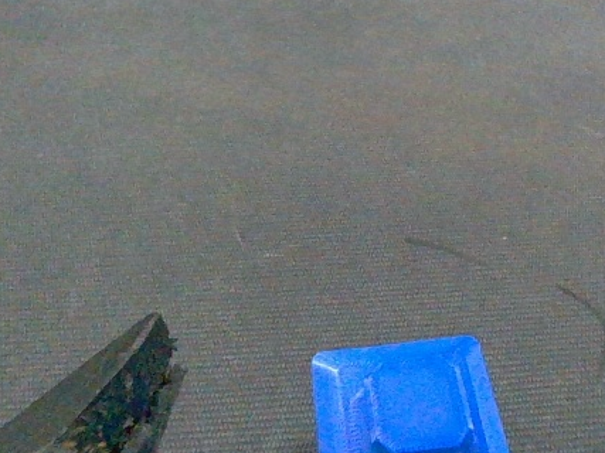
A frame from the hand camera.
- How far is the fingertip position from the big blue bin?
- 0.034 m
